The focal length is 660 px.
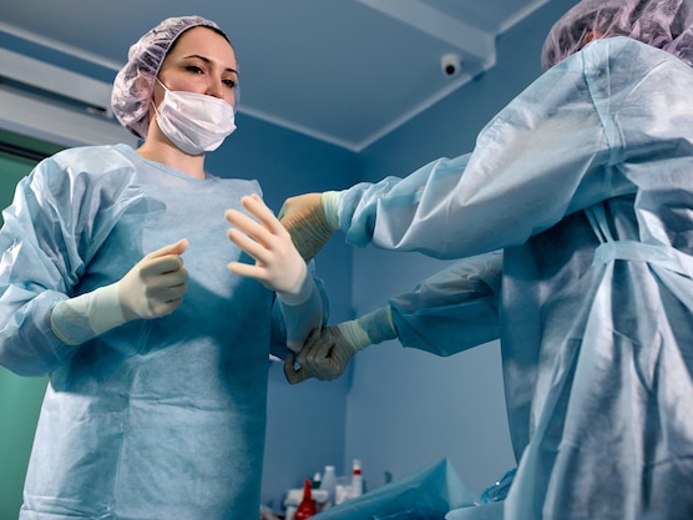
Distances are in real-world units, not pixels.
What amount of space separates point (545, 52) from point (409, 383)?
4.99 ft

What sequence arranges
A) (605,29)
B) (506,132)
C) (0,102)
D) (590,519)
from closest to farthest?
(590,519)
(506,132)
(605,29)
(0,102)

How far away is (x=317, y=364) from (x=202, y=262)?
0.31 m

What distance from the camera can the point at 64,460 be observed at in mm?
989

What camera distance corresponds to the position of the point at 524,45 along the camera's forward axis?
7.77 ft

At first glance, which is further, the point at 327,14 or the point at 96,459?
the point at 327,14

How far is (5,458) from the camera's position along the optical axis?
3150 mm

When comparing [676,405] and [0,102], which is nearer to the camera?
[676,405]

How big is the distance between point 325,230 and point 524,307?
16.8 inches

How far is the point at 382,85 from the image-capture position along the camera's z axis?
2710 millimetres

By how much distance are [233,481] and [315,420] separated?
1.65m

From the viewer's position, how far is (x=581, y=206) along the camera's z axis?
91 centimetres

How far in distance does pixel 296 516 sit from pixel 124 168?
63.2 inches

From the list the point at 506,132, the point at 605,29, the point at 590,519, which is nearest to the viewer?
the point at 590,519

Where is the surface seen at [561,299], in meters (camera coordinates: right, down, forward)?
(0.30, 0.05, 0.91)

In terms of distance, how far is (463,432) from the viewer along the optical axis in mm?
2230

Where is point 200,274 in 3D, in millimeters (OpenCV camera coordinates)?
(-252, 26, 1138)

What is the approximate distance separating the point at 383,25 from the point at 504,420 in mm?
1416

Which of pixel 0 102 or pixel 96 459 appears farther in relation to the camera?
pixel 0 102

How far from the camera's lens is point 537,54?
90.1 inches

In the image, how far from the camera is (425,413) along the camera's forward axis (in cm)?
240

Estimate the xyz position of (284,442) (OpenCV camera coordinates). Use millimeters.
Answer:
(-240, 708, 2579)

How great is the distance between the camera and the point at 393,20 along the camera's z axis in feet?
7.65
